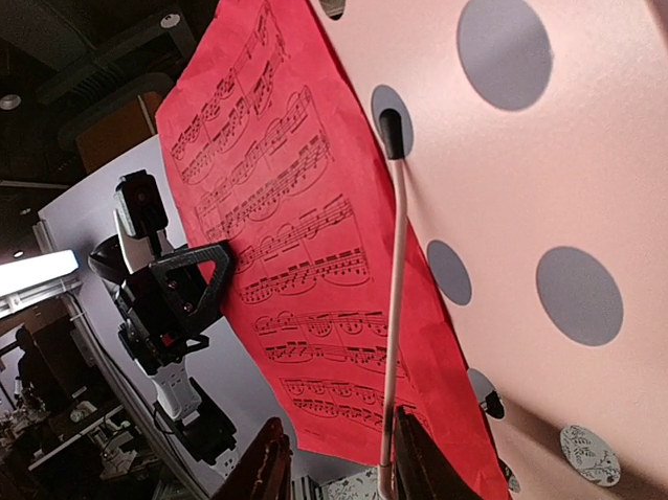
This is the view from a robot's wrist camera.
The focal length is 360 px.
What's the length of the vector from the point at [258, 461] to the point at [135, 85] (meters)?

Around 2.957 meters

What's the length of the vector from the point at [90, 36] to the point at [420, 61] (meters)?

Around 2.709 meters

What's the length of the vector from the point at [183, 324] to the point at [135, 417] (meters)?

Around 0.705 meters

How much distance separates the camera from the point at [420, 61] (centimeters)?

Around 6.4 centimeters

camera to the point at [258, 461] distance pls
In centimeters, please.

Around 6.9 centimeters

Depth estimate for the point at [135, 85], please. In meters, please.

Around 2.250 meters

